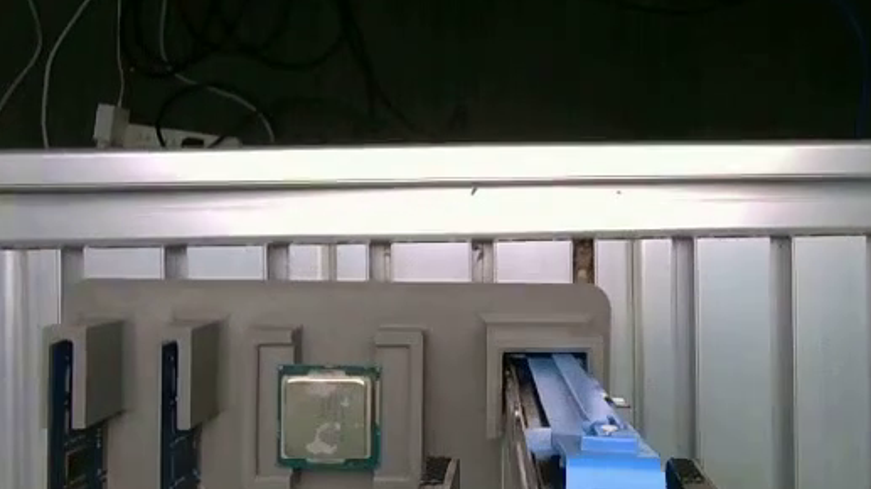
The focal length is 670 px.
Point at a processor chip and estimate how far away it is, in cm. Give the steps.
Position in the image: (329, 430)
Edges: (328, 366), (328, 467)
Size in the image = 467 − 366 = 101 px
Physical size ≈ 3.7 cm
Distance = focal length × physical size / size in the image = 670 × 3.7 / 101 = 24.5 cm
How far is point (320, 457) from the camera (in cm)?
24.1
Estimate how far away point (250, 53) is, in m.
1.08
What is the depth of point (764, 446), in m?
0.27
